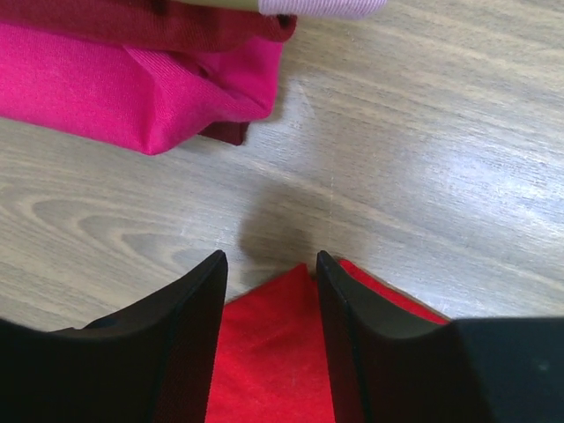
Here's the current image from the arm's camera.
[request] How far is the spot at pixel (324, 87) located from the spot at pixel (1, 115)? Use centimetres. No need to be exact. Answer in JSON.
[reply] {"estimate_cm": 12}
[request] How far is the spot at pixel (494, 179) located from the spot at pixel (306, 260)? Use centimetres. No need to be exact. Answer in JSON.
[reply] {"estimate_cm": 9}
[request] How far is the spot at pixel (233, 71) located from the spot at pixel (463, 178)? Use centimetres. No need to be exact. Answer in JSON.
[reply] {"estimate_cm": 10}
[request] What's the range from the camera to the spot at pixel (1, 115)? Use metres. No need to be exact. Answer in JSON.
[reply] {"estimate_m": 0.12}
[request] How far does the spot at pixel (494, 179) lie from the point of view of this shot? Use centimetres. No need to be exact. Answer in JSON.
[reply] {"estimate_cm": 14}
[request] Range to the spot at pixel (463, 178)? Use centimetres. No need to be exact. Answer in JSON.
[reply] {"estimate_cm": 14}
